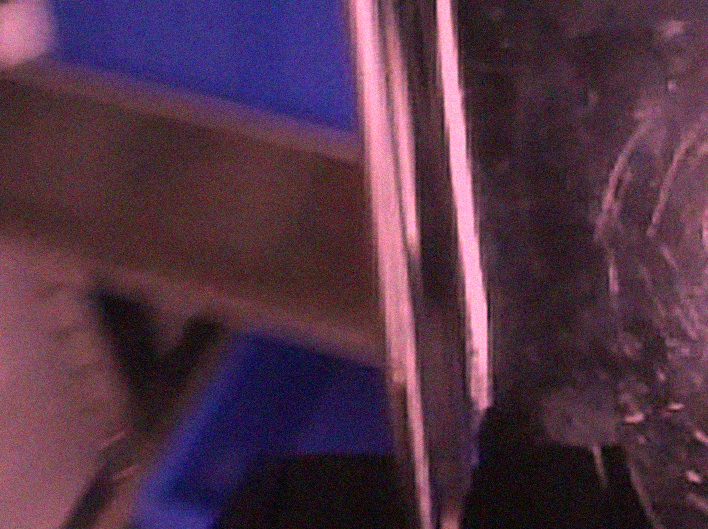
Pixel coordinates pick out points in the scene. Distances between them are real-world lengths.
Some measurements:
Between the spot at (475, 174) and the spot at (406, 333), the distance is 33 mm.
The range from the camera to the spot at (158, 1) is 457 mm.
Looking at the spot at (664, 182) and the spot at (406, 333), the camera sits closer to the spot at (406, 333).
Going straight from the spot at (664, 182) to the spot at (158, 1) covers 335 mm.
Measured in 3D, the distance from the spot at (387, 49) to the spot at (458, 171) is 17 mm.
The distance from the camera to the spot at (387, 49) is 142 mm.
